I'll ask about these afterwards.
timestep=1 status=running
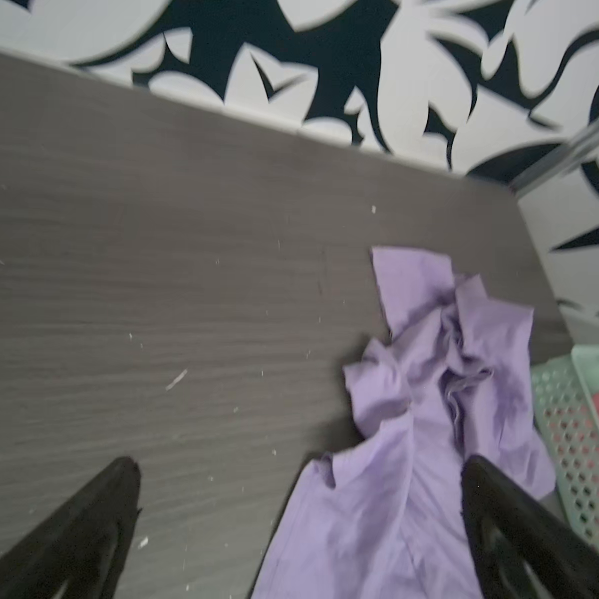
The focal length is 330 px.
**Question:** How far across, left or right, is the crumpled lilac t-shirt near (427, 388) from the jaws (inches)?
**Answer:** 6 to the right

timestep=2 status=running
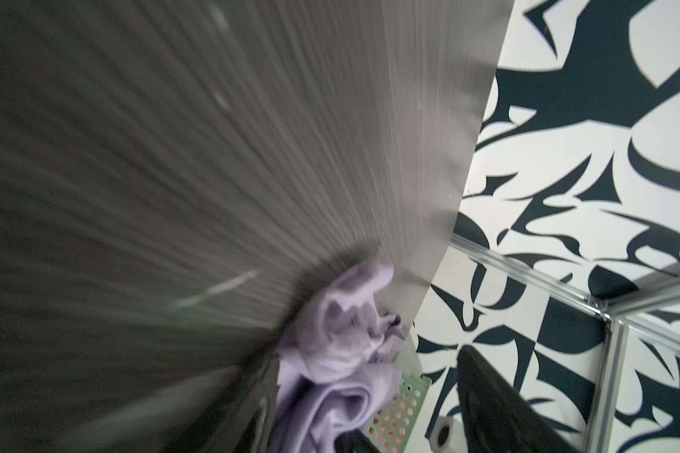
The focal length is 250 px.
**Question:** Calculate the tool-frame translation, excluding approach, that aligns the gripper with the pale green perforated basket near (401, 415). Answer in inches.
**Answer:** 3 to the right / 16 down

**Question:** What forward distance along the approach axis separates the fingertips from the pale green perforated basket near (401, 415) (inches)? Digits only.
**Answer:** 7

